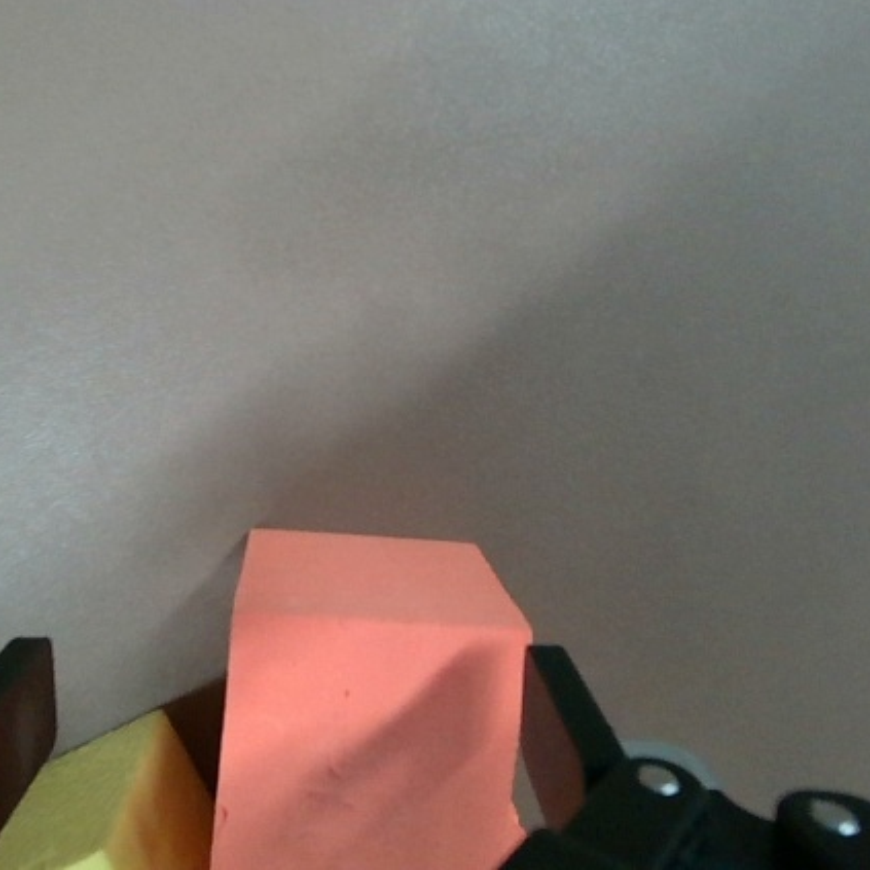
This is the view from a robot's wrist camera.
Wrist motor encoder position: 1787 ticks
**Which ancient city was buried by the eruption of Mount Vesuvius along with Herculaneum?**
Pompeii

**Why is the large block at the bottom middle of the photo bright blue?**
It isn't blue; it's pinkish-red.

**Which way should you move, and how far in each direction, so you point directly at the yellow cube near column 95, row 807? Answer in a sentence.**
Move 47 mm left and 39 mm down to align with the yellow cube near column 95, row 807.

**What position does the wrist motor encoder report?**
1787 ticks

**What's the lateral misalignment of the orange foam cube near column 365, row 704 relative to the jaws? Tell me briefly.**
16 mm right, approximately.

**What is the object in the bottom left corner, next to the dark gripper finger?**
A yellow block

**Along the approach axis only, how far from the fingertips to the yellow cube near column 95, row 807? Tell me briefly.**
Something like 19 mm.

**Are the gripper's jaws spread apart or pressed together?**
The jaws are spread apart.

